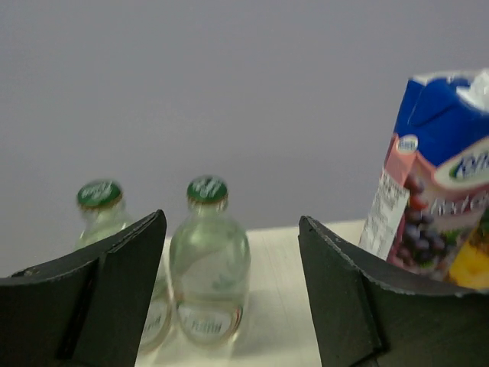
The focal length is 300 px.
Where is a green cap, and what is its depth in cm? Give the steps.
Position in the image: (208, 189)
Edges: (187, 189), (227, 189)
Size in the image = 227 − 187 = 40 px
Actual size ≈ 2.7 cm
Distance = focal length × actual size ÷ size in the image = 300 × 2.7 ÷ 40 = 20.2 cm
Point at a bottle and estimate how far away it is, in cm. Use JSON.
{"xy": [209, 248], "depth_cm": 20.8}
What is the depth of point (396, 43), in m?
0.400
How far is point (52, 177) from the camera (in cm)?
44.6
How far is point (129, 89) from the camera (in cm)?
39.1
